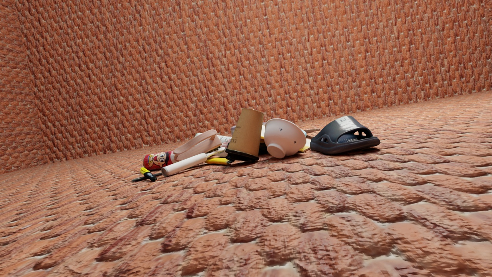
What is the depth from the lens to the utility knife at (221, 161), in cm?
100.8
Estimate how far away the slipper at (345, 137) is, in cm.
88.8
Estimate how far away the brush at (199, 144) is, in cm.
105.4
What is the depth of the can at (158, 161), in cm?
113.5
